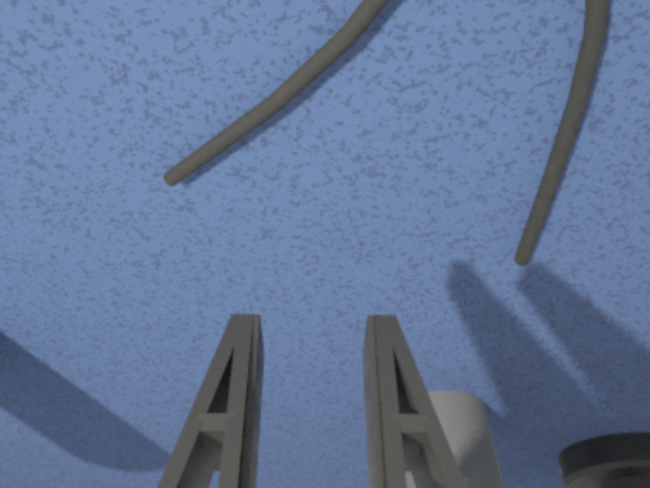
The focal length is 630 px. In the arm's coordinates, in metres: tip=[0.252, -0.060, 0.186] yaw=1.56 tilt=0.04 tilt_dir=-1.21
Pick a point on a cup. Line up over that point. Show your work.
Cup: pixel (468, 447)
Spot straight below the gripper: (326, 68)
Offset right in the image ≈ 0.084 m
Offset up in the image ≈ -0.242 m
Image right, in the arm's axes = (cos(yaw), sin(yaw)) = (cos(1.56), sin(1.56)) = (0.011, 1.000)
Image up, in the arm's axes = (-sin(yaw), cos(yaw)) = (-1.000, 0.011)
Move = offset right × image right + offset up × image up = 0.084 × (0.011, 1.000) + (-0.242) × (-1.000, 0.011) = (0.243, 0.081) m
Goal = tip + move = (0.252, -0.060) + (0.243, 0.081) = (0.495, 0.021) m
Length of the move = √(0.243² + 0.081²) = 0.256 m
Lined up before the move (within 0.02 m)? 0.256 ≥ 0.02, so no
